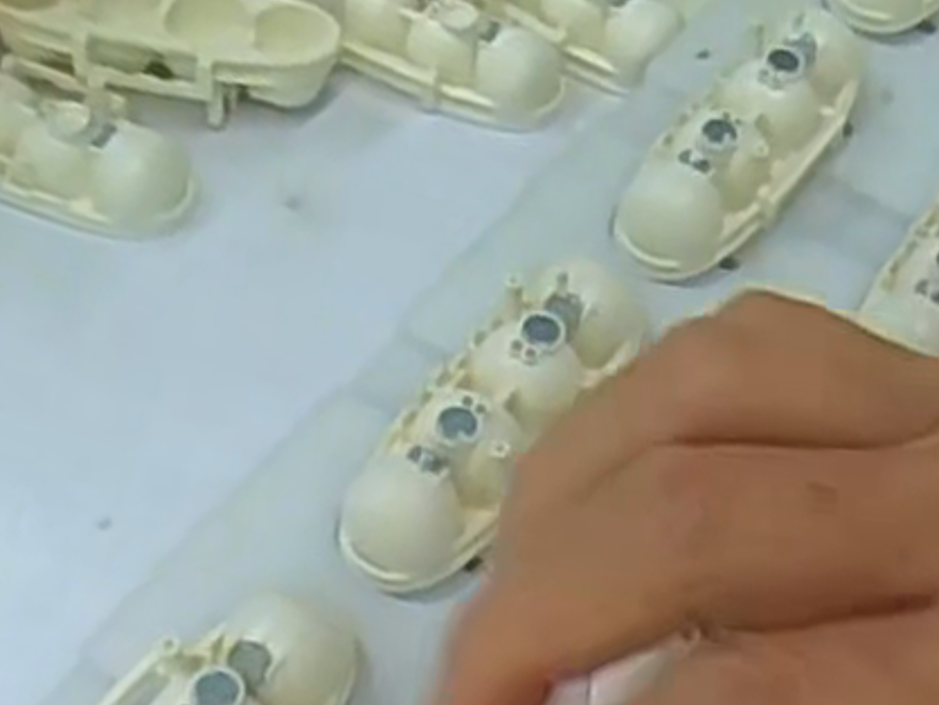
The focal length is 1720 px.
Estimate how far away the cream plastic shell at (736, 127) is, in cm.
30.1
